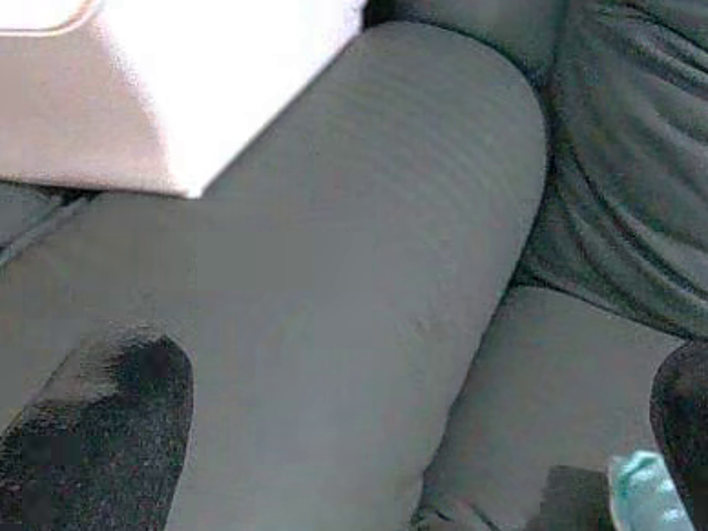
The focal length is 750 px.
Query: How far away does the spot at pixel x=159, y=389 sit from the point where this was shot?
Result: I'd say 9.0 centimeters.
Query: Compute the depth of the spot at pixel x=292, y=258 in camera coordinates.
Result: The camera is 37.6 centimeters from the spot at pixel x=292, y=258.
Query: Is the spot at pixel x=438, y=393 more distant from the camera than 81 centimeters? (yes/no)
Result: No
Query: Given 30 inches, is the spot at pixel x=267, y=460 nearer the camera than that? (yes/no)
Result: Yes
